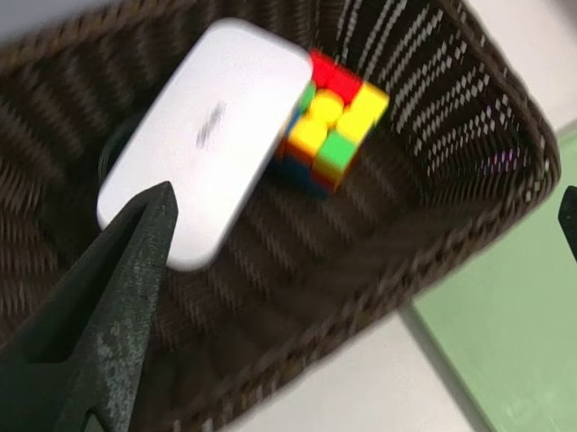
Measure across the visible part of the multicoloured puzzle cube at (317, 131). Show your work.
Physical span ≈ 7.4 cm
Endpoints: (289, 177), (353, 74)
Apparent span = √((353 − 289)² + (177 − 74)²) = 121 px
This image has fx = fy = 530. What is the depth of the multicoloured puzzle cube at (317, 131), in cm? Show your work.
Distance = focal length × physical span / apparent span = 530 × 7.4 / 121 = 32.4 cm
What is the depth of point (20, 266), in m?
0.275
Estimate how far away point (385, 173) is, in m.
0.368
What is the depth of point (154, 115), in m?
0.269
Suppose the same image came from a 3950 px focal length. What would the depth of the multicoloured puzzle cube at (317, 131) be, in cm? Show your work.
Distance = focal length × physical span / apparent span = 3950 × 7.4 / 121 = 241.6 cm
